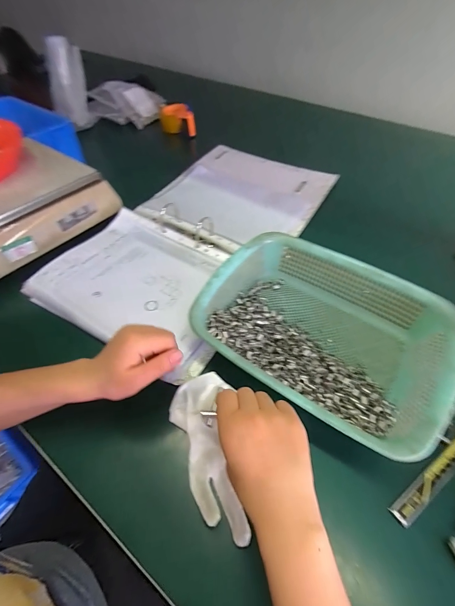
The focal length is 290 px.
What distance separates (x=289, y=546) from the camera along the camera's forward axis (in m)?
0.200

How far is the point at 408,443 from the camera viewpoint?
10.81 inches

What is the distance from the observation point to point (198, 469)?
1.026 feet

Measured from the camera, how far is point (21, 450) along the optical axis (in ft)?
1.113

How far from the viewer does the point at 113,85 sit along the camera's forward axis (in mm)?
819

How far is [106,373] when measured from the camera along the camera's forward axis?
292mm

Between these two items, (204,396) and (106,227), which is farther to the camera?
(106,227)

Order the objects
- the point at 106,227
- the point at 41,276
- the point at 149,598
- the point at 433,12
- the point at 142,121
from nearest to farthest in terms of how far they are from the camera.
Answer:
the point at 149,598, the point at 41,276, the point at 106,227, the point at 142,121, the point at 433,12

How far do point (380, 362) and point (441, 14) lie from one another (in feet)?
4.518

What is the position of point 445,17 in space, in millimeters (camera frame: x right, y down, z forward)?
(777, -1020, 1025)

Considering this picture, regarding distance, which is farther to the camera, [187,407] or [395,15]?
[395,15]

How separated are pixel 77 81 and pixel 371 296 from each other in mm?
857

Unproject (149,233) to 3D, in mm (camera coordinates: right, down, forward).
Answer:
(-146, -131, 538)

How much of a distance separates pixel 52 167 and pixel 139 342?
40.8cm

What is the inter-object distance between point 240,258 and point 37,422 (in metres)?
0.331

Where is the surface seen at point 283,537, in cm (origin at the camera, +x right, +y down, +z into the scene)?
(4.0, 16.6, 20.3)

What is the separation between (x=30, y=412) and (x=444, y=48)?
1724 millimetres

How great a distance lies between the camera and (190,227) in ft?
1.798

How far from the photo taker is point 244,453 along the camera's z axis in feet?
0.775

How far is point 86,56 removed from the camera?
1.086 meters

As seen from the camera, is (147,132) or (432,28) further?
(432,28)

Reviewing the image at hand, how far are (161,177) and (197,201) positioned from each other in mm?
312

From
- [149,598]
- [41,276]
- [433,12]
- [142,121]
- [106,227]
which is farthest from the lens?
[433,12]
